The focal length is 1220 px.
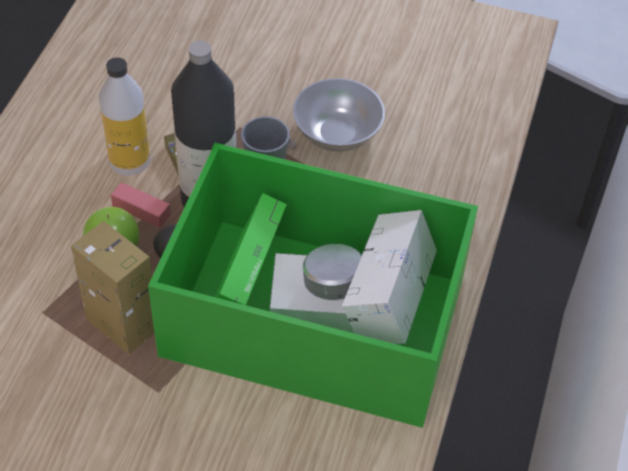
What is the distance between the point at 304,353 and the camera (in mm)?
1579

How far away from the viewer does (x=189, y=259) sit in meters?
1.703

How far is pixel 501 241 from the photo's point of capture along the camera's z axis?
2920mm

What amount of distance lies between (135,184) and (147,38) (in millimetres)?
329

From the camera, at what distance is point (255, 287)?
5.804 feet

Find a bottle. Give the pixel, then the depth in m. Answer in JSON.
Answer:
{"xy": [124, 121], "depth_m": 1.802}

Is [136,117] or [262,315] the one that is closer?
[262,315]

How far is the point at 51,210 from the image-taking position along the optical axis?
1.852 meters

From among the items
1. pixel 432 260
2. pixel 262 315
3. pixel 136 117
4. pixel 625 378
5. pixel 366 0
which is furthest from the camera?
pixel 366 0

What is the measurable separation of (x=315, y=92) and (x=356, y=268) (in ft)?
1.433

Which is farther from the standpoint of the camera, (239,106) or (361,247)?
(239,106)

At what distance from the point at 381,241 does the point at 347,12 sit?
0.639 m

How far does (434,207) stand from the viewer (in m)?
1.675

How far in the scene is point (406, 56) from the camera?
2.080 m

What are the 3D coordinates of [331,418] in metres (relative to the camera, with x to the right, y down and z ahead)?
(0.023, 0.248, 1.645)

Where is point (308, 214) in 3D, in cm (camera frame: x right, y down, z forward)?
(-0.8, -3.1, 176.6)

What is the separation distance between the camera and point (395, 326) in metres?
1.561

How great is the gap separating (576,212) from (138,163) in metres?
1.430
